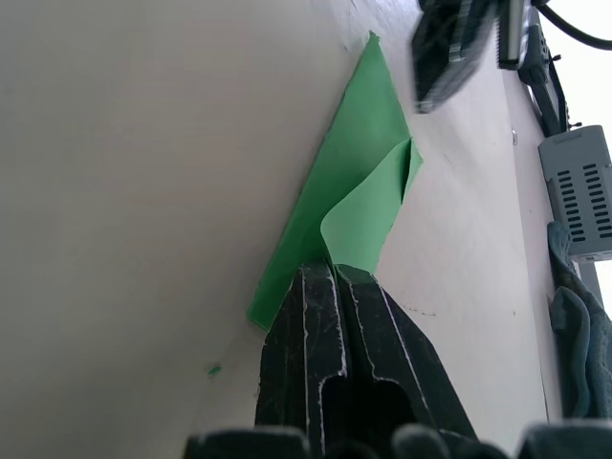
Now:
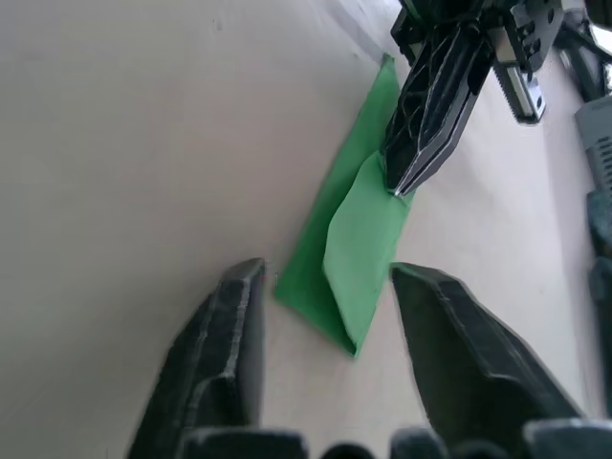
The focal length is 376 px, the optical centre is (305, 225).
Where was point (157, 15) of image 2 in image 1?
out of view
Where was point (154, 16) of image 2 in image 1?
out of view
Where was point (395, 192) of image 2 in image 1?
moved
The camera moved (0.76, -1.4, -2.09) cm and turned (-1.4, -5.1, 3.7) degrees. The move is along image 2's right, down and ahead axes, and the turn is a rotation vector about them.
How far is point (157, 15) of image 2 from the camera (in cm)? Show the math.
In image 1: out of view, so can't triangulate
Depth by eye ≈ 10.9 cm
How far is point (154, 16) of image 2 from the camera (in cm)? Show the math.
In image 1: out of view, so can't triangulate
Depth by eye ≈ 10.9 cm
